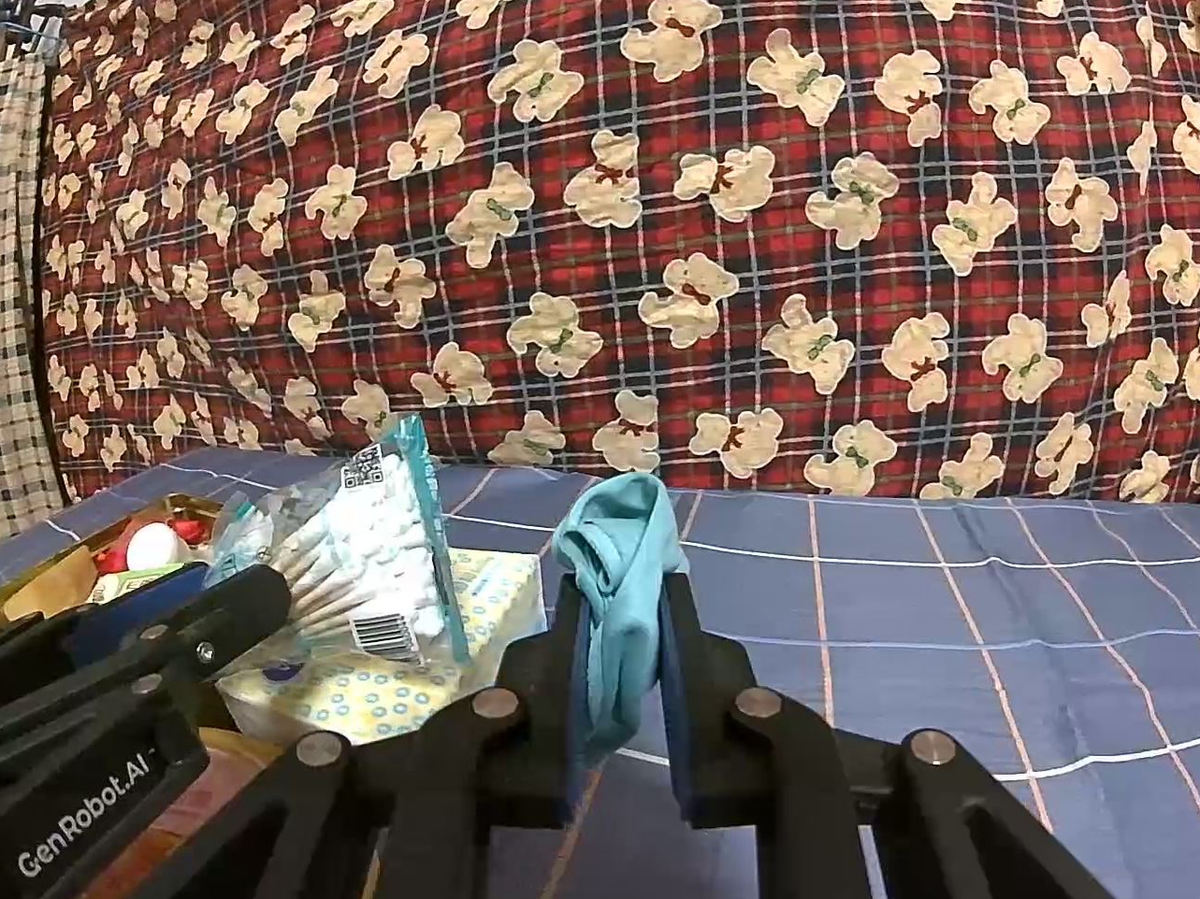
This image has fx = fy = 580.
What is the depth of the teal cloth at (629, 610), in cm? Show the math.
True span ≈ 4.3 cm
Opposite edges: (607, 480), (644, 697)
Span in the image = √((644 - 607)² + (697 - 480)²) = 220 px
Depth = focal length × true span / span in the image = 580 × 4.3 / 220 = 11.3 cm
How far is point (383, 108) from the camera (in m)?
0.398
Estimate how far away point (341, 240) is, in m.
0.443
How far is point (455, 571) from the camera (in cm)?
23.9
